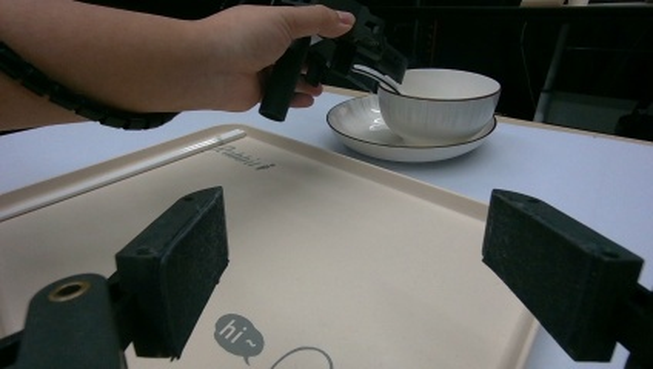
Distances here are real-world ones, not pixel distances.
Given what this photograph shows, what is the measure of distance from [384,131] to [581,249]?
0.352 metres

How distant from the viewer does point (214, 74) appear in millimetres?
233

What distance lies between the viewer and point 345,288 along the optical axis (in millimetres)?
198

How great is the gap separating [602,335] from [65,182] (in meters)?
0.387

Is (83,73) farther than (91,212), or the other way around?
(91,212)

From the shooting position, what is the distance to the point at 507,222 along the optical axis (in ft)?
0.303

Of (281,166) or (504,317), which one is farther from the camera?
(281,166)

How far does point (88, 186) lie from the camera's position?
313 millimetres

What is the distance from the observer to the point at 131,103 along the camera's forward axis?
21.6 centimetres

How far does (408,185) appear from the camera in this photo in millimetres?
282

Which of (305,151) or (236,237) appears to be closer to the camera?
(236,237)

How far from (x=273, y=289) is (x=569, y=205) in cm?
24.0

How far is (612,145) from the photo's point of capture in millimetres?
358

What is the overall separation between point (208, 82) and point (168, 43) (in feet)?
0.111

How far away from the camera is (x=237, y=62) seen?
0.234 m

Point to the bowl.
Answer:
[439,99]

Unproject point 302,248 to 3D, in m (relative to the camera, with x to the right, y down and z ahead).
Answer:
(-0.016, 0.044, 0.231)

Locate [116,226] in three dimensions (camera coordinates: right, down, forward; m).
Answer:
(-0.165, 0.034, 0.261)

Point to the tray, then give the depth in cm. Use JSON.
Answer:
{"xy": [347, 231], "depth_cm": 24.5}
